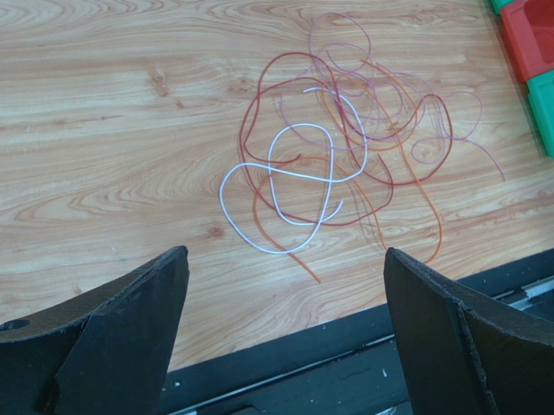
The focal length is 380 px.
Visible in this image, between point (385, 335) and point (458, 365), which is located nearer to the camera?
point (458, 365)

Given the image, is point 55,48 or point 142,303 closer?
point 142,303

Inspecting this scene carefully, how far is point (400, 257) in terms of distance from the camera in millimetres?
127

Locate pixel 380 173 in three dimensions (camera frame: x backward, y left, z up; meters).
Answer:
(-0.448, -0.125, 0.041)

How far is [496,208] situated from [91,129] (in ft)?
1.613

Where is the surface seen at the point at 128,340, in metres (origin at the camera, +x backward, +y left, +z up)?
(-0.093, 0.037, -0.033)

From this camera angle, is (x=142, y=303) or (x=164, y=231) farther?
(x=164, y=231)

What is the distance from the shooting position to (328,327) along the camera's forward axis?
0.389 m

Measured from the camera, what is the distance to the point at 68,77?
376 mm

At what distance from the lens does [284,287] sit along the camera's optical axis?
38.2 cm

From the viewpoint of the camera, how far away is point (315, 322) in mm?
382

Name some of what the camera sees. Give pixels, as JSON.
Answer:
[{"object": "cables", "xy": [329, 164]}]

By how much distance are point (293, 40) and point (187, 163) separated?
0.690ft

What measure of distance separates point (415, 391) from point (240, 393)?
0.910 ft

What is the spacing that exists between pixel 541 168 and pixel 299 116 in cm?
37.0

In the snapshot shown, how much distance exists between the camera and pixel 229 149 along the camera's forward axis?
403 millimetres

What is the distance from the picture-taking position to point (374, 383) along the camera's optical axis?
0.379m

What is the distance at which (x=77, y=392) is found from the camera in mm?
71
